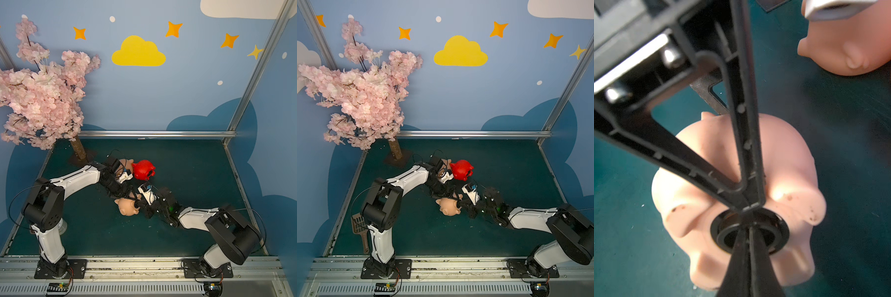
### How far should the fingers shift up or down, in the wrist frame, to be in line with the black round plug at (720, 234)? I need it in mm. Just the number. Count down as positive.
-6

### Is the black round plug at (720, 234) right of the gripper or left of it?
left

